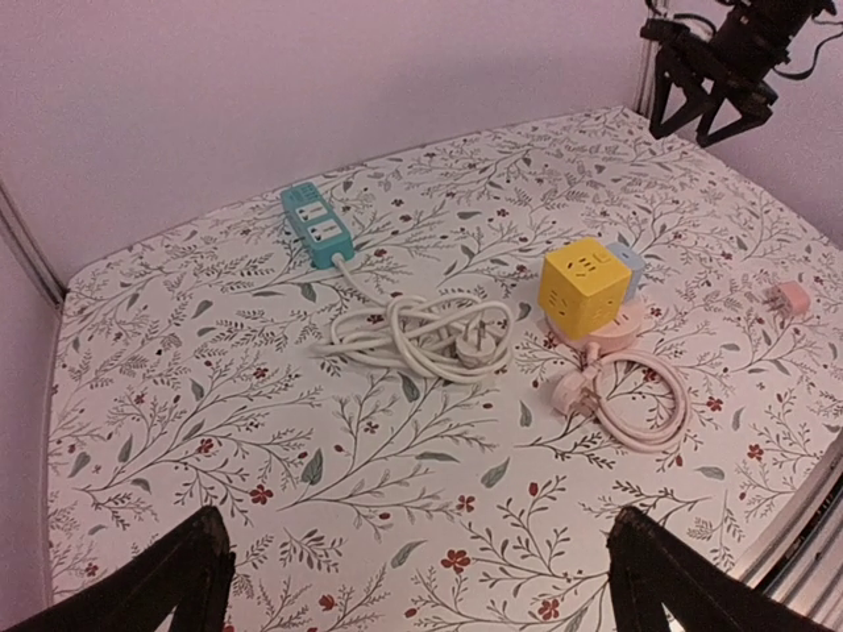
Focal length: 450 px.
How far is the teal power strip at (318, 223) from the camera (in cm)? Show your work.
Actual span ~ 5.1 cm
Endpoints: (299, 235), (335, 214)
Span in the image = sqrt((335 - 299)**2 + (235 - 214)**2) = 42 px
Depth = focal length * actual span / span in the image = 450 * 5.1 / 42 = 54.6 cm
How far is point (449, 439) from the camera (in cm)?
35.9
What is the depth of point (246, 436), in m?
0.368
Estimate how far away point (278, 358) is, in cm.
42.6
